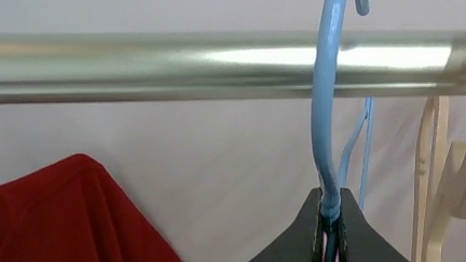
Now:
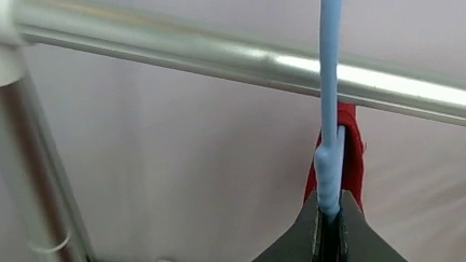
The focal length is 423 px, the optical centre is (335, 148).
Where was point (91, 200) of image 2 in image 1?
out of view
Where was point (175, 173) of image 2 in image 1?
hidden
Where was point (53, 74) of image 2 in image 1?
out of view
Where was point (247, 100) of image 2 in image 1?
[35, 140]
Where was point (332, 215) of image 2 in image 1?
on the gripper
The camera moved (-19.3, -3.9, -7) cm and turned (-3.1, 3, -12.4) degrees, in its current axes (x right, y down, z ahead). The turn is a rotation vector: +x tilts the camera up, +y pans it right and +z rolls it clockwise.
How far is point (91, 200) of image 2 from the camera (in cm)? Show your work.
In image 1: out of view, so can't triangulate
Depth by eye ≈ 53.9 cm
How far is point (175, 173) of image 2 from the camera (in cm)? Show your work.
In image 1: hidden, so can't triangulate
Depth by eye ≈ 50.8 cm
